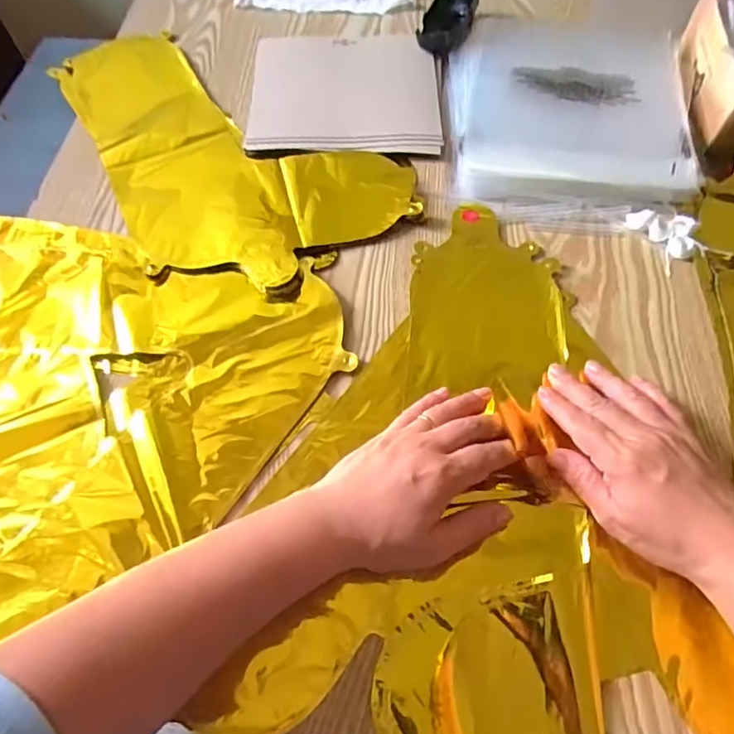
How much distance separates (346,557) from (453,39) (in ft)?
1.84

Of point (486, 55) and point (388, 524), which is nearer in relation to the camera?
point (388, 524)

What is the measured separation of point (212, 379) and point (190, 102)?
354 millimetres

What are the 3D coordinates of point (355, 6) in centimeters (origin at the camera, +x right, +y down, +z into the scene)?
(-1.4, -45.1, 67.4)

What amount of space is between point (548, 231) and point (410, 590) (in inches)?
12.87

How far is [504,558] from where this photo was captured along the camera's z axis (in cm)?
35.0

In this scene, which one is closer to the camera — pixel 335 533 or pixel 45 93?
pixel 335 533

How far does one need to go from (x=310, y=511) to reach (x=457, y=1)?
619 millimetres

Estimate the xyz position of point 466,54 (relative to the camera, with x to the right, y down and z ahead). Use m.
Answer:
(0.109, -0.341, 0.590)

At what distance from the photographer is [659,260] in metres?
0.47

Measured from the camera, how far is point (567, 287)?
0.46 meters

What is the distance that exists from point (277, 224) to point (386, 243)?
9.9 centimetres

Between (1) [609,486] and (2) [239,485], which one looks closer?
(1) [609,486]

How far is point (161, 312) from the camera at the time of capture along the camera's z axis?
449 millimetres

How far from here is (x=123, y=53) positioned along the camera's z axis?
2.067 ft

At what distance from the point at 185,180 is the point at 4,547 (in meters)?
0.35

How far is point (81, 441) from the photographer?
0.39 meters

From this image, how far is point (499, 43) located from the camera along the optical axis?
1.934ft

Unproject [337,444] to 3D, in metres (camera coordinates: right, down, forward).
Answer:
(-0.021, 0.056, 0.394)

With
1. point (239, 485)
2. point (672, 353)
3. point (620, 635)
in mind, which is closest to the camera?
point (620, 635)

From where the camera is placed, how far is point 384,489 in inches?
12.69

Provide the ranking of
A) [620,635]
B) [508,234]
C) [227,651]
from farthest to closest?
[508,234]
[620,635]
[227,651]

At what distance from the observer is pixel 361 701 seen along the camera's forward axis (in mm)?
313
